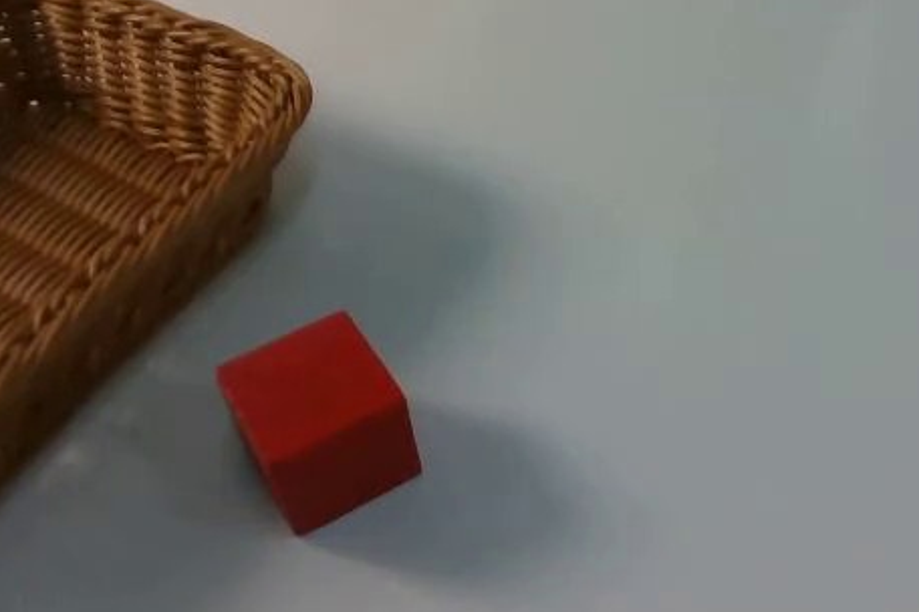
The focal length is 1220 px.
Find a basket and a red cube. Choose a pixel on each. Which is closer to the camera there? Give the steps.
Basket: pixel (140, 119), depth ≈ 56.8 cm
Red cube: pixel (319, 409), depth ≈ 41.4 cm
Compare the depths: 41.4 < 56.8
Closer: red cube
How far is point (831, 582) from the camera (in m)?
0.43
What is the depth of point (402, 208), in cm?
55.1
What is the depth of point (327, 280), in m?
0.52
